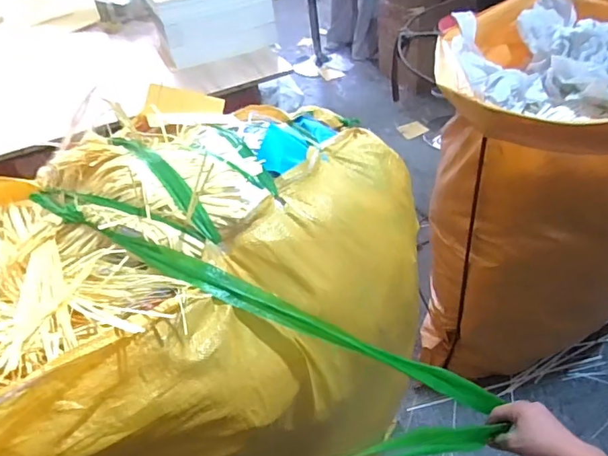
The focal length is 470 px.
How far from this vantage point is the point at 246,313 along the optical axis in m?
0.627

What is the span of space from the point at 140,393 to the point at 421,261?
170.5cm

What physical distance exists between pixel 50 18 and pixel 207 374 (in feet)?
7.041

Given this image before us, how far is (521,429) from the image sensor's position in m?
0.563

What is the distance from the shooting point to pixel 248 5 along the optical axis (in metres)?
1.764

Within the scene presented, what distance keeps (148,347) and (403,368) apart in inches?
12.71

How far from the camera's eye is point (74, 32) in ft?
7.024

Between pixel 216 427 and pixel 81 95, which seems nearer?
pixel 216 427

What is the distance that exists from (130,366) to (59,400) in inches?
2.74

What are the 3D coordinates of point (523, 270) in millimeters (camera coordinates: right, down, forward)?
(712, 139, 1442)

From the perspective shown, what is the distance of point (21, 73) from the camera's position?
191.5 cm

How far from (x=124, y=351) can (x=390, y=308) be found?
43.3 cm

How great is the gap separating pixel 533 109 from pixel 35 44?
1891 mm

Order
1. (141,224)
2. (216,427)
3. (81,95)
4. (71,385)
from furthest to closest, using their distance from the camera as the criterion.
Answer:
(81,95) > (141,224) > (216,427) > (71,385)

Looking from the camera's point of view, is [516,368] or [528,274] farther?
[516,368]

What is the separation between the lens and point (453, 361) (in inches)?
64.05

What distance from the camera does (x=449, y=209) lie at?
4.347ft

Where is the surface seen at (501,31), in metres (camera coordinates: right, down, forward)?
(0.662, -0.645, 1.571)

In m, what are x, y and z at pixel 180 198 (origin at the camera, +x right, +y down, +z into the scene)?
(-0.160, -0.035, 0.670)

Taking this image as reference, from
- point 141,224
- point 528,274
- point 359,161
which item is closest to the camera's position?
point 141,224

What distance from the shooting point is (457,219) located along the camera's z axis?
130.6 cm

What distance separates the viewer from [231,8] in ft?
5.796

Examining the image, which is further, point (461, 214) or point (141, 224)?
point (461, 214)
